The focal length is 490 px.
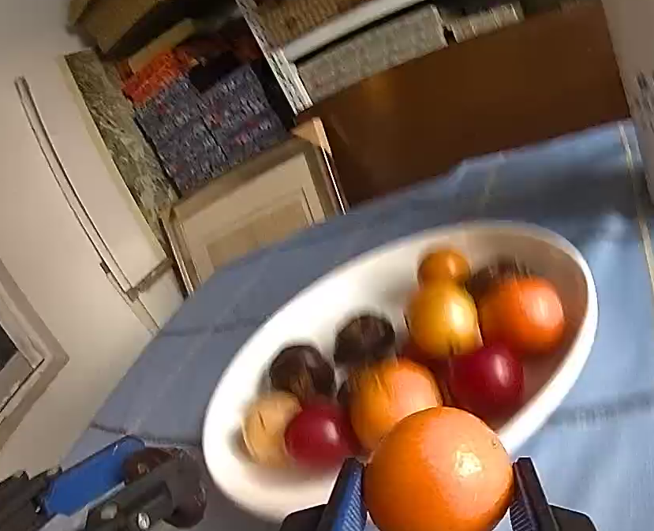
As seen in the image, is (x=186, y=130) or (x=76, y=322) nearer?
(x=76, y=322)

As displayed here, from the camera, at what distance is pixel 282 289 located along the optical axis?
0.560m

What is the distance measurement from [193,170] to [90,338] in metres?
0.636

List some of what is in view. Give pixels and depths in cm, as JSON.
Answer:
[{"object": "orange fruit", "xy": [439, 480], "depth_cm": 9.9}, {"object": "bowl", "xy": [310, 317], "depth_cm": 39.3}]

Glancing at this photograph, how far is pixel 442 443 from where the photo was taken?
0.342 ft

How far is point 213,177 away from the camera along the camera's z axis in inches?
62.44

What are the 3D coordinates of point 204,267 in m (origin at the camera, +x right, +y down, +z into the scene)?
(-0.396, -0.004, 1.540)

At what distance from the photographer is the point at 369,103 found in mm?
1182

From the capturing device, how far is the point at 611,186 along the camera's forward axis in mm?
378

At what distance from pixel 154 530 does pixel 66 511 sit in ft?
0.500

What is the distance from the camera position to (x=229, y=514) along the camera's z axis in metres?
0.276

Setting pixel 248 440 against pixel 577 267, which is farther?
pixel 248 440

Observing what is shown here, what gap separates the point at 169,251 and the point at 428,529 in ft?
5.430

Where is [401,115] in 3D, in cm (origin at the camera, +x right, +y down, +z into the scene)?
(16.8, -37.5, 116.0)

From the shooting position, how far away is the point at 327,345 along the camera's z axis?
0.373 meters

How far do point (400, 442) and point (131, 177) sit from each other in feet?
5.428

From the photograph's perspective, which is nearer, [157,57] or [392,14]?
[392,14]

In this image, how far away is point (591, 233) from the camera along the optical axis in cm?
33.0
